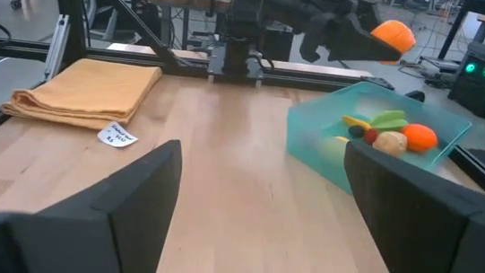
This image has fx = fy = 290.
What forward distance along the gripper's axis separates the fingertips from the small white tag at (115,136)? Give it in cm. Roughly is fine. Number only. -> 29
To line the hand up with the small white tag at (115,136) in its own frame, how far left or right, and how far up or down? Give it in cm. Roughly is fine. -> left: 18, down: 13
